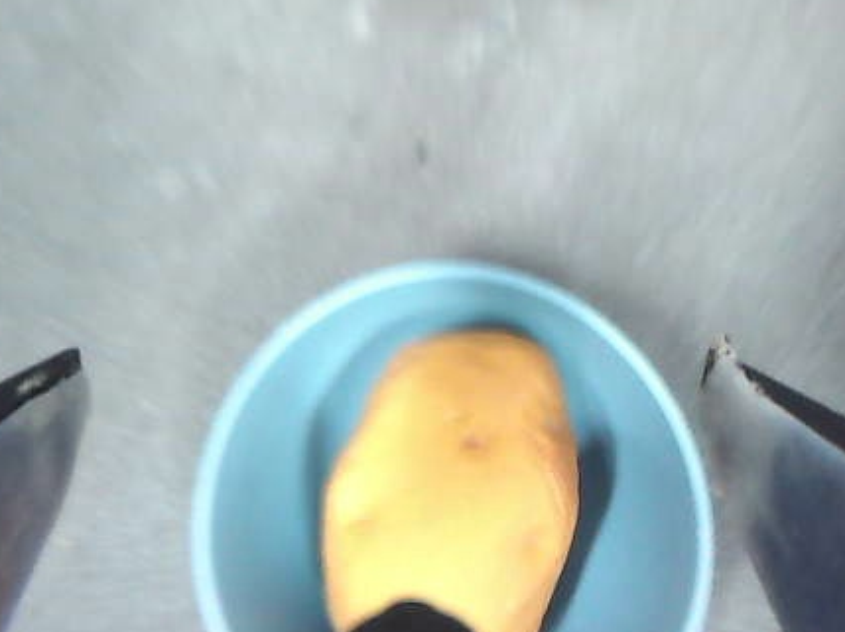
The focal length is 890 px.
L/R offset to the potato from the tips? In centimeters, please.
Looks like 1.3 cm to the right.

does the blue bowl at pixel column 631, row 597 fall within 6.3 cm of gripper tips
No

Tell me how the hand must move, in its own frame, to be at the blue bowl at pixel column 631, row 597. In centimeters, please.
The gripper should go 5.9 cm to the right, 10.2 cm down and 5.8 cm forward.

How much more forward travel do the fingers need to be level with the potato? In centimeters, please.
5.6 cm from the fingertips.

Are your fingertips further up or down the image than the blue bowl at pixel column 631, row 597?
In the image, the fingertips appear further up.

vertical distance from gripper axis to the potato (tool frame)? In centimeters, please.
The potato is 6.6 cm down.

